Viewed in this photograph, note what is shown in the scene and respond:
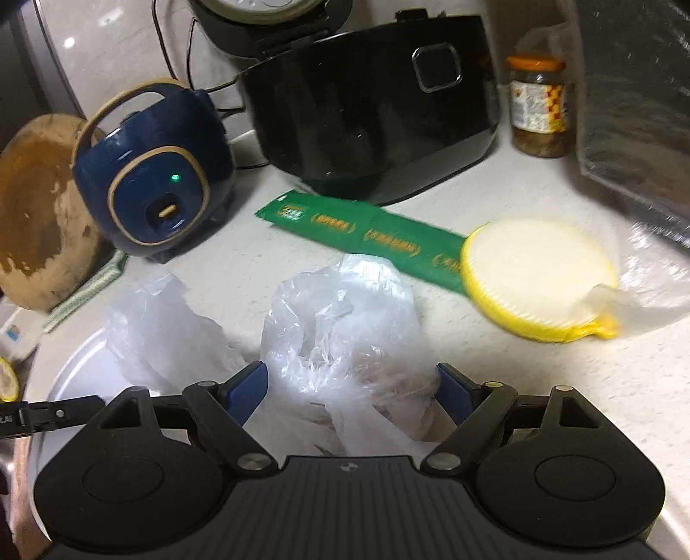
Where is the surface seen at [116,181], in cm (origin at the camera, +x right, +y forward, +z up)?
(-25.2, 26.1, 11.4)

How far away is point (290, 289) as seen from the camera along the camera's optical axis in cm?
15.8

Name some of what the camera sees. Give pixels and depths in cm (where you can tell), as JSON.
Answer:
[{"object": "crumpled clear plastic bag", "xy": [340, 327]}, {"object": "black rice cooker", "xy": [371, 112], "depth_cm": 23.6}, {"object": "green wrapper", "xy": [366, 241], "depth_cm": 24.2}]

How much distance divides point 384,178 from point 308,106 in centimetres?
9.4

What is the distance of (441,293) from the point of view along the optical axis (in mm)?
211

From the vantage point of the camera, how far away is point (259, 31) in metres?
0.36

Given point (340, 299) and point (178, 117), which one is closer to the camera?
point (340, 299)

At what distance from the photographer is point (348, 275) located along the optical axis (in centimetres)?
16.4

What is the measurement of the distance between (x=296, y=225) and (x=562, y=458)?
0.27 meters

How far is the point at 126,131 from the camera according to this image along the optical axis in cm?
24.7

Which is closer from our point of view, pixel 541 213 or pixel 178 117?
pixel 541 213

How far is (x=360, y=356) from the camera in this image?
0.14m

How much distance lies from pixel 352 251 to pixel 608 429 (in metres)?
0.22

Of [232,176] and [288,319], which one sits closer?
[288,319]

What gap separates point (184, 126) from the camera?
0.970ft

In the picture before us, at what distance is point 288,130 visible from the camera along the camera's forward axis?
0.28 metres

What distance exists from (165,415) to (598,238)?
28.9cm

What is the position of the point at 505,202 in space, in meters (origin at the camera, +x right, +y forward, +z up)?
(0.141, 0.262, 0.079)
